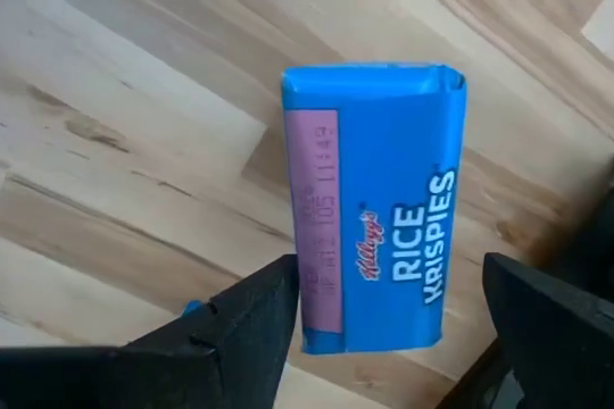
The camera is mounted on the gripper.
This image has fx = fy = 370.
How far is the blue printed cardboard cereal box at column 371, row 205 from where the fingertips are, in centimetres? Return JSON. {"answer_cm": 3.3}
